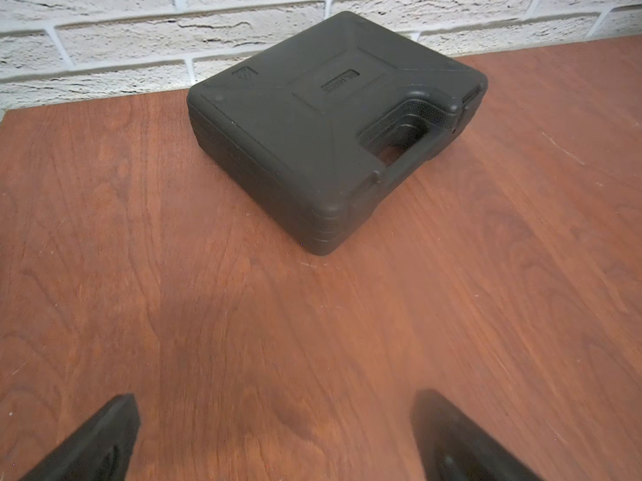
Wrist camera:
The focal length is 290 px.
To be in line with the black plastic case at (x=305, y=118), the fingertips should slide 0.022 meters right.
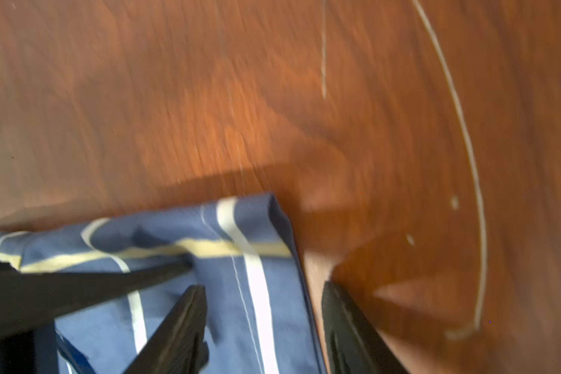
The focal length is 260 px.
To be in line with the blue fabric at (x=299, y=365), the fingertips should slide 0.012 meters right.
